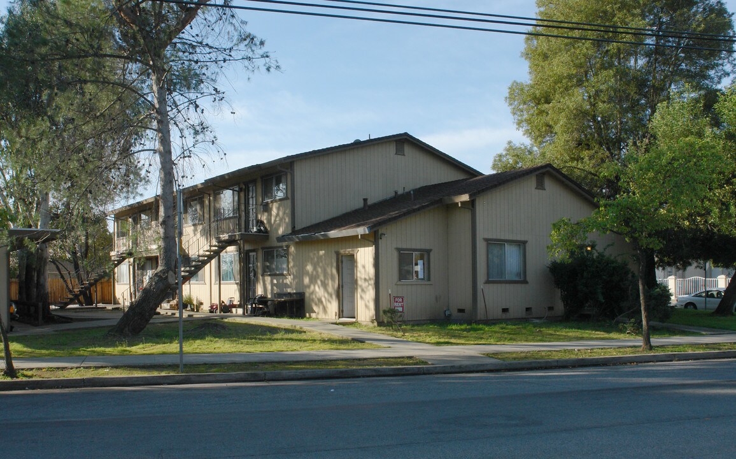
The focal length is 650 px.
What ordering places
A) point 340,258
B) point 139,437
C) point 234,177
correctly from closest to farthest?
point 139,437
point 340,258
point 234,177

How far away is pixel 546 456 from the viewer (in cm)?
630

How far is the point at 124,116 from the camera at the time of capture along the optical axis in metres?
19.0

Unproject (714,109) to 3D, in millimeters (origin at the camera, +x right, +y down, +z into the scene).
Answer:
(14625, -5036, 27219)

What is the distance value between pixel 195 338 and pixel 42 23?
896cm

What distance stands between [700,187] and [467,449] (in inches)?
448

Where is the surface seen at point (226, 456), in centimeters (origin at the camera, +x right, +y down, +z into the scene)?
(-139, 224, 636)

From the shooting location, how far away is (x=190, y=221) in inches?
1276

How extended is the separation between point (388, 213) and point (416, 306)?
10.7ft

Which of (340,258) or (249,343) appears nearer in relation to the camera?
(249,343)

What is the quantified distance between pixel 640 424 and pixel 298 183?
18004mm

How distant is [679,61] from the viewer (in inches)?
1188

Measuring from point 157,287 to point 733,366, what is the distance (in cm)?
1447

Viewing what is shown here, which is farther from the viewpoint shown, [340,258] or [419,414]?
[340,258]

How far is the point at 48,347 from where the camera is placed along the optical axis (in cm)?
1627

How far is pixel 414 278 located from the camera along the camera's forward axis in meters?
21.6

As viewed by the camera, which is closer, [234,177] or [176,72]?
[176,72]

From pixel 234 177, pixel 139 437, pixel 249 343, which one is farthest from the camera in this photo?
pixel 234 177

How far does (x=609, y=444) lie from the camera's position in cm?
680

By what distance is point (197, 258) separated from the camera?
89.9 feet

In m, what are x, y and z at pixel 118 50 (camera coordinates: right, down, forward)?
(-6.74, -4.81, 17.39)

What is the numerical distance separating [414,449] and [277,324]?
48.3ft

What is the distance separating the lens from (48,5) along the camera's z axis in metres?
16.8
